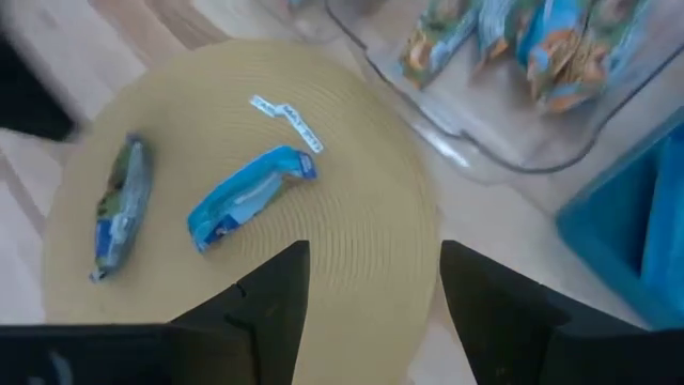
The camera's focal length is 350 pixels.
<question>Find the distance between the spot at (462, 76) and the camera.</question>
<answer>It's 28.3 cm away.</answer>
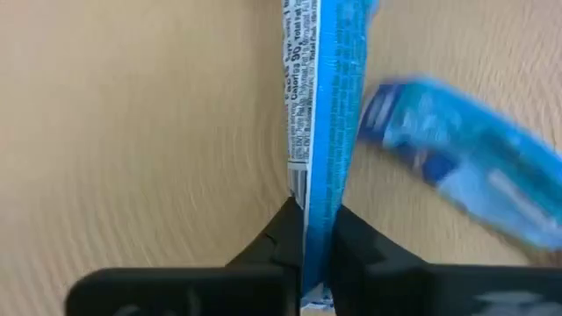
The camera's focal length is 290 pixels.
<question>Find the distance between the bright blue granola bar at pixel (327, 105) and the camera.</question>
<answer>It's 8.0 cm away.</answer>
